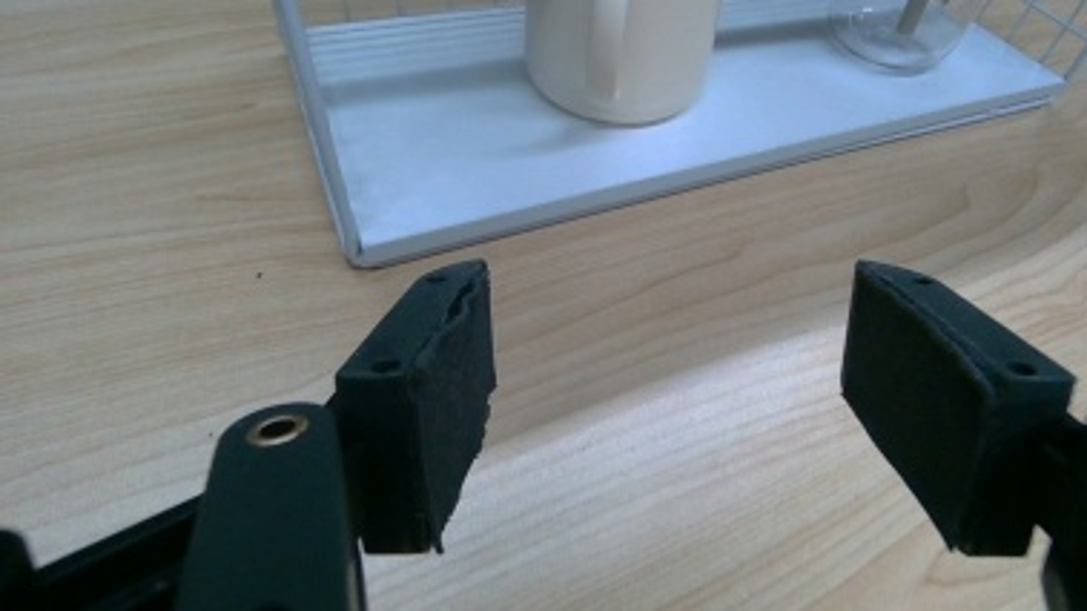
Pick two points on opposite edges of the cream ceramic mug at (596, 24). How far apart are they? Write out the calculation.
Actual size ≈ 7.7 cm
Opposite edges: (529, 24), (715, 24)
Apparent size = 715 − 529 = 186 px
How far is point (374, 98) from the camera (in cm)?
26.5
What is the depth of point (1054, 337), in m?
0.244
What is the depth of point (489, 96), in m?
0.276
